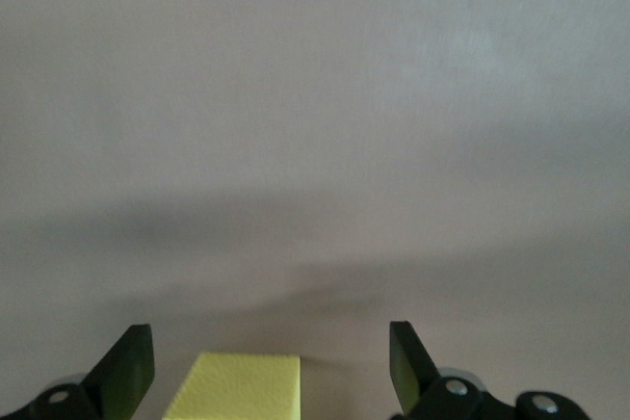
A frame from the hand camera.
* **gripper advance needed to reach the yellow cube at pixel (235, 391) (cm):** 3.0
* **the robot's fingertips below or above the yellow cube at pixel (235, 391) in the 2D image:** above
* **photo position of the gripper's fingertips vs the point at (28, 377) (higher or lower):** higher
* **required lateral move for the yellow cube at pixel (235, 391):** left
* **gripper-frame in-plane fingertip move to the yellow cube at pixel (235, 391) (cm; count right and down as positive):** -2.1, 4.9
